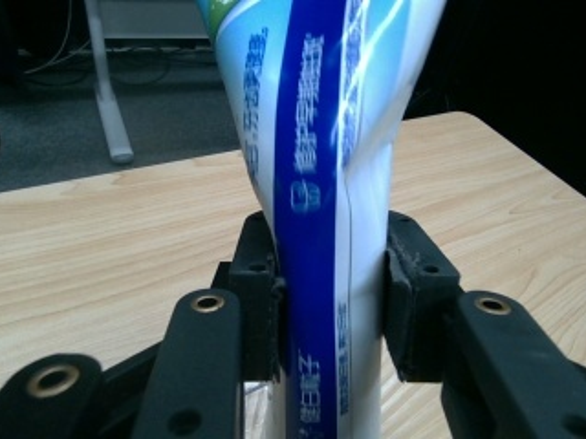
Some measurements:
Which is nearer in depth, the spot at pixel [74, 203] or the tube located at [330, 165]?
=> tube located at [330, 165]
Please report the distance between the lens and the spot at pixel [336, 229]. Answer in inches. No need to be exact. Digits only.
=> 3
quick check: the spot at pixel [365, 32] or the spot at pixel [438, 101] closer to cam?
=> spot at pixel [365, 32]
depth of the spot at pixel [293, 180]
Answer in inches. No need to be exact. Digits only.
=> 3
Which is farther out, the spot at pixel [290, 152] or the spot at pixel [13, 326]?
=> spot at pixel [13, 326]
The spot at pixel [13, 326] is how far from the tube located at [330, 165]? Answer in inches. No need to be exact. Digits only.
=> 10
